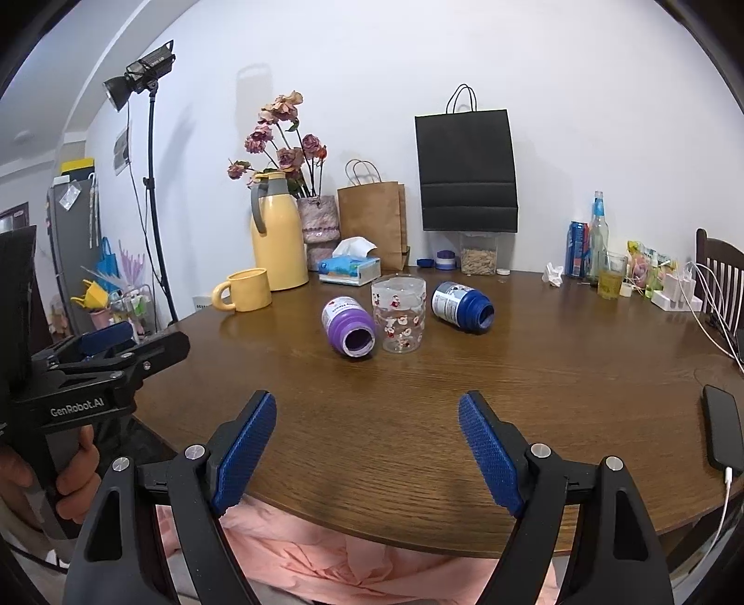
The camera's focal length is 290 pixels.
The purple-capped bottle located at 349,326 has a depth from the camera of 0.351 metres.
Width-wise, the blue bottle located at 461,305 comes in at 0.061 metres.
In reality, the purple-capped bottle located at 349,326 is 0.061 metres wide.
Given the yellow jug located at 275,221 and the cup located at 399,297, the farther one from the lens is the yellow jug.
